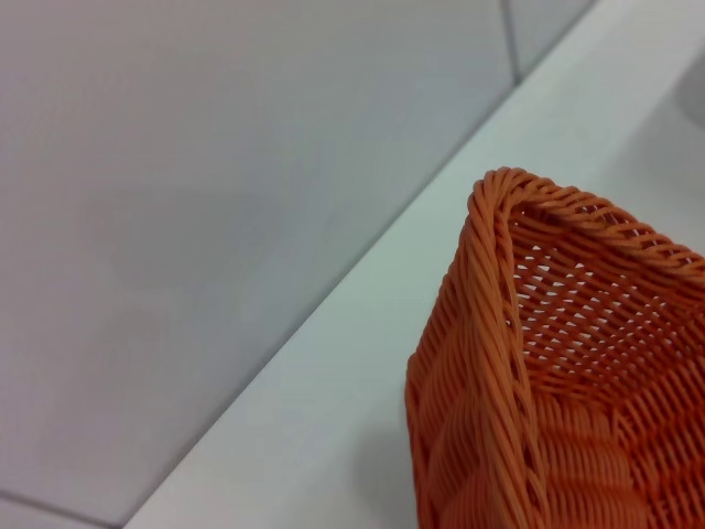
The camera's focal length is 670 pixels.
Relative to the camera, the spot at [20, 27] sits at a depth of 24.2 cm.
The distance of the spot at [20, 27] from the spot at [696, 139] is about 37.7 cm.
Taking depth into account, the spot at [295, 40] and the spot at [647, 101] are 25.2 cm apart.
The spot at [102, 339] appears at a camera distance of 33.5 cm.
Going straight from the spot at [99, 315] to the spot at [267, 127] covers 12.4 cm.
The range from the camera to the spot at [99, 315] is 32.7 cm.
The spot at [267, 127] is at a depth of 34.1 cm.
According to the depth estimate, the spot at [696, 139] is 41.9 cm from the camera.
